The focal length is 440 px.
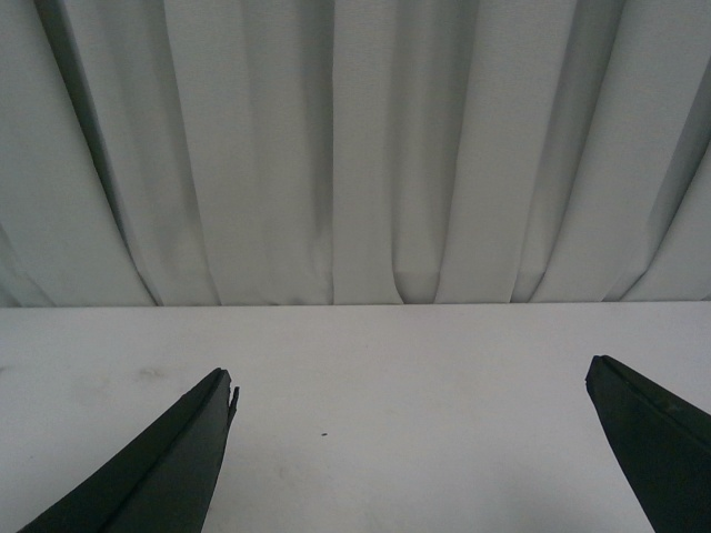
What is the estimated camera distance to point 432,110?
0.41 meters

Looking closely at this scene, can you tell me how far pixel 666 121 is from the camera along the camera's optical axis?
1.314 feet

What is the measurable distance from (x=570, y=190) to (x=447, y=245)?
0.14 metres

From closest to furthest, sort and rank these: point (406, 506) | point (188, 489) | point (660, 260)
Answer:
point (188, 489) < point (406, 506) < point (660, 260)

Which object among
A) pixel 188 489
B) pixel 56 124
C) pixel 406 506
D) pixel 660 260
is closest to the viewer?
pixel 188 489

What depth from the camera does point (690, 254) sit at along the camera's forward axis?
0.50 metres

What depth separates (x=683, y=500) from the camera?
2.96 inches

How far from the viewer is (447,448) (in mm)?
378

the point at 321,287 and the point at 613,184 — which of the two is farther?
the point at 321,287

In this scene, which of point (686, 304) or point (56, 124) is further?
point (686, 304)

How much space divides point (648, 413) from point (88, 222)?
1.724 ft

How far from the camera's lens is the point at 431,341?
0.49 meters

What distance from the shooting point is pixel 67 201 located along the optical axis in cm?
45.6

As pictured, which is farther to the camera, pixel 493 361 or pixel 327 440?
pixel 493 361

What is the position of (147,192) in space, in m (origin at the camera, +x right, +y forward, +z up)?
(-0.214, 0.451, 0.081)

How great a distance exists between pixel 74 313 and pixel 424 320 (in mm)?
431

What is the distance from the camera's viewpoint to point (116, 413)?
16.36 inches

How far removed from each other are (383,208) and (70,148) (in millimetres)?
311

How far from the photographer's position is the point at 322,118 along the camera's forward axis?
1.362 feet

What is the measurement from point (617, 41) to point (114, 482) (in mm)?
464

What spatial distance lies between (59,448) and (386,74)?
433mm

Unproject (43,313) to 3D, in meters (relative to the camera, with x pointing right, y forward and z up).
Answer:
(-0.387, 0.543, -0.052)

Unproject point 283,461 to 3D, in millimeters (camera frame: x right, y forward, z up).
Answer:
(-60, 369, -159)
